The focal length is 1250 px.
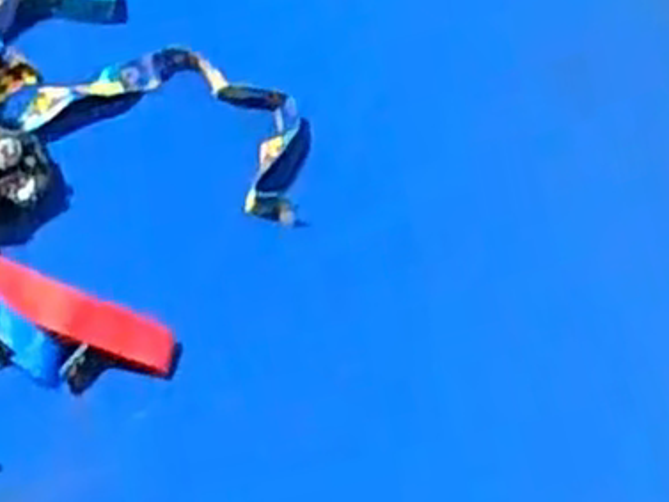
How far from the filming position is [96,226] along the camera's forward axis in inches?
25.58

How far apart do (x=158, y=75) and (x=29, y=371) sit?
197 millimetres

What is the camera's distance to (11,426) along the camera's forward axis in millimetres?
574

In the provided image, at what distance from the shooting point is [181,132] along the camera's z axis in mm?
675

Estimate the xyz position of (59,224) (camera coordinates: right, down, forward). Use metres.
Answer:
(-0.141, -0.013, 0.636)

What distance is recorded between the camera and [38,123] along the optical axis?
650mm

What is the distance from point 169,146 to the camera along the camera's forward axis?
671mm

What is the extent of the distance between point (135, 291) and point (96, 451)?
0.297ft

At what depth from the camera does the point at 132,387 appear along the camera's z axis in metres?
0.624

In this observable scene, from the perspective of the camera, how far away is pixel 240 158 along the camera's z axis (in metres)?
0.681

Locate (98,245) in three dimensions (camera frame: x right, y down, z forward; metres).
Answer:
(-0.123, -0.002, 0.647)

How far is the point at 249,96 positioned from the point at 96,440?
0.687 ft

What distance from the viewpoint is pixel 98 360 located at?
58.1cm

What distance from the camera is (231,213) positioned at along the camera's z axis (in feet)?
2.204

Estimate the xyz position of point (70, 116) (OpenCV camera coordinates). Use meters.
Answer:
(-0.143, -0.072, 0.664)
